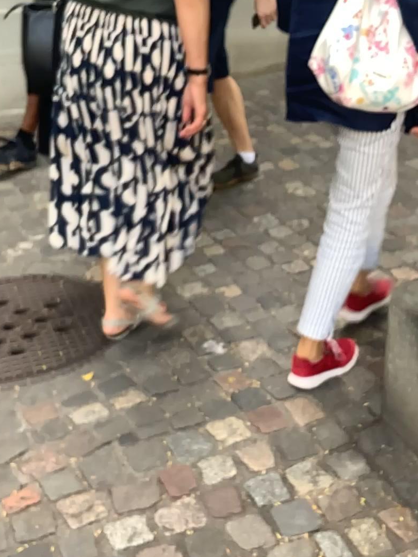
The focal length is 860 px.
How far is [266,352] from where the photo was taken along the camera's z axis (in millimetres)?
2586

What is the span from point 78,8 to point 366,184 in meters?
0.87

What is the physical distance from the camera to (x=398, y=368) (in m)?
2.16

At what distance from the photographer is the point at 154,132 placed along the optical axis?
2331 mm

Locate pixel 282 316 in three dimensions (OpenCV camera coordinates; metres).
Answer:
(0.24, 0.12, 2.77)

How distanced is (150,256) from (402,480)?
956 millimetres

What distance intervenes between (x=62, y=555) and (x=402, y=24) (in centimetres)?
138

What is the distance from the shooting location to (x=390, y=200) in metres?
3.62

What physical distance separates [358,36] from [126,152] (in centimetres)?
79

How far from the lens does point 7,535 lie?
1955 mm

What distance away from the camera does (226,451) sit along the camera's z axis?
2183mm

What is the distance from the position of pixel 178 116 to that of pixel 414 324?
0.85 metres

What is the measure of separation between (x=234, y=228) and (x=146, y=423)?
4.21ft

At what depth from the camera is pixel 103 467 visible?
7.04 ft

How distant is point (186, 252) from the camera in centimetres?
322

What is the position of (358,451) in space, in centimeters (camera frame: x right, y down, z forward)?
(38, 44, 217)

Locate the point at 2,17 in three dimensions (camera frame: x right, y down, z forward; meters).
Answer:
(-1.09, -1.38, 4.66)

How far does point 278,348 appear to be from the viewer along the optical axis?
2.60 m
